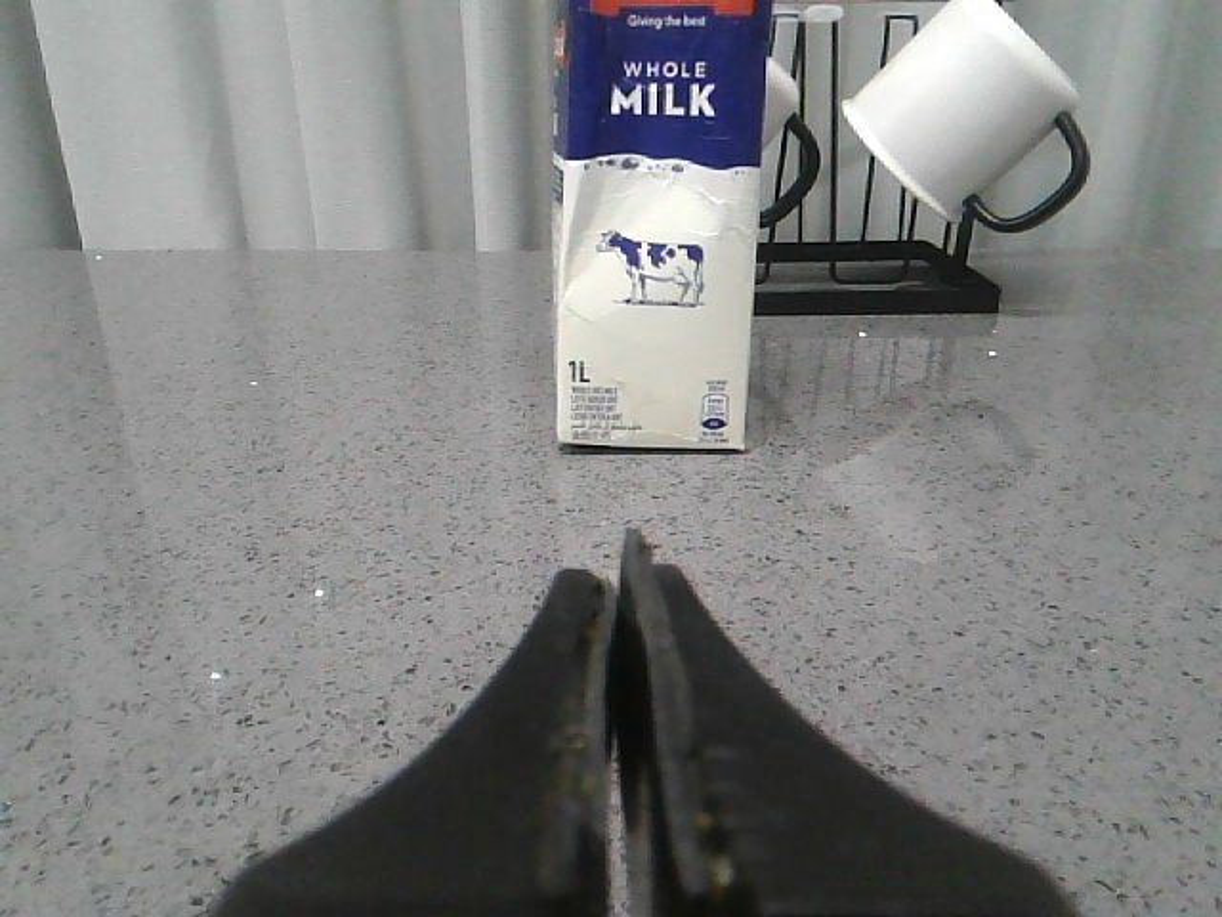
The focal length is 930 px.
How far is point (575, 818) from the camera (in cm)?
6.6
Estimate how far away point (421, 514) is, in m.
0.327
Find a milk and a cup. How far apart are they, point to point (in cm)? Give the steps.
Milk: pixel (659, 81), depth ≈ 31.6 cm
Cup: pixel (974, 94), depth ≈ 46.8 cm
Difference in the image plane ≈ 17.0 cm
Depth difference = 46.8 − 31.6 = 15.2 cm
Straight-line distance = √(difference in the image plane² + depth difference²) = √(17.0² + 15.2²) = 22.8 cm
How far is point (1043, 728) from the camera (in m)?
0.226
